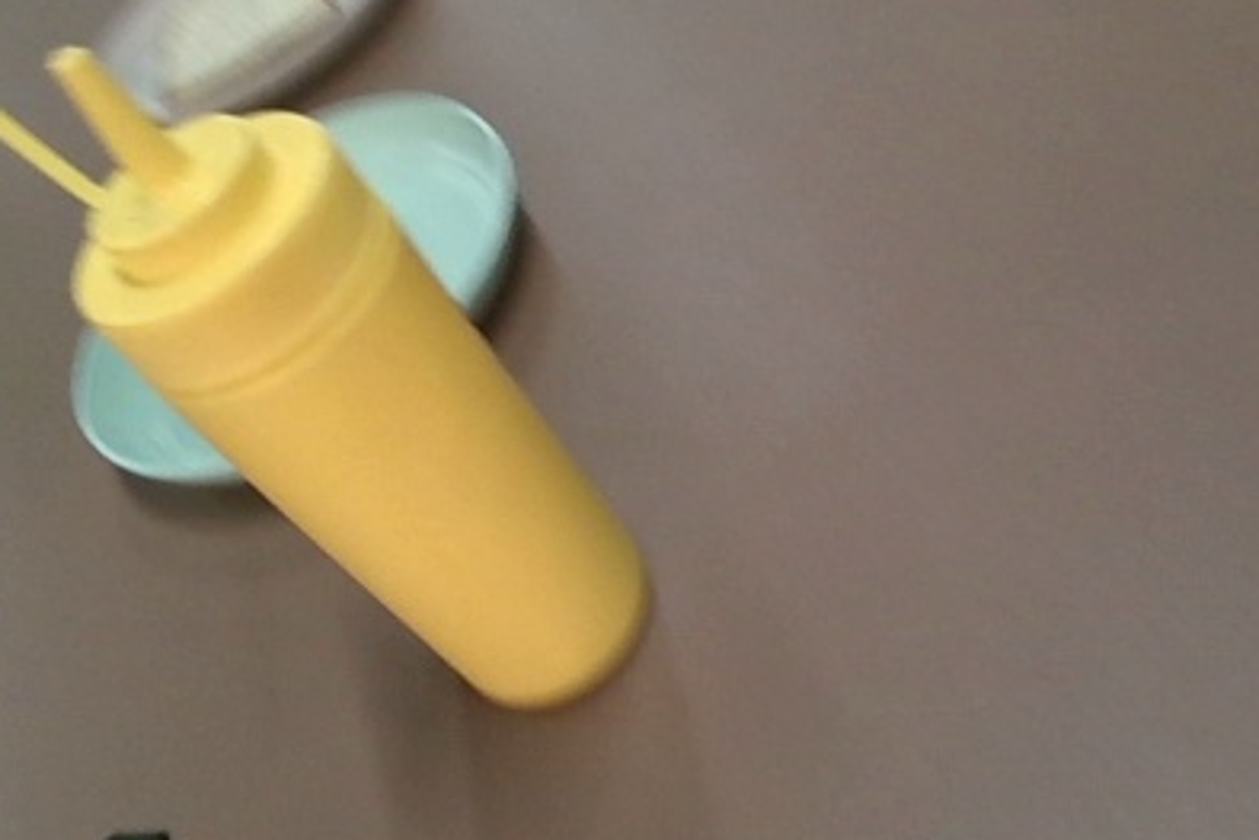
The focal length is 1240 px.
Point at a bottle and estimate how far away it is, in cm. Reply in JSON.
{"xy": [244, 269], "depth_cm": 22.6}
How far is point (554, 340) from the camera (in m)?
0.437
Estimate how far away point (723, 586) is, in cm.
34.4
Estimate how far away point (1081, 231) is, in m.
0.371
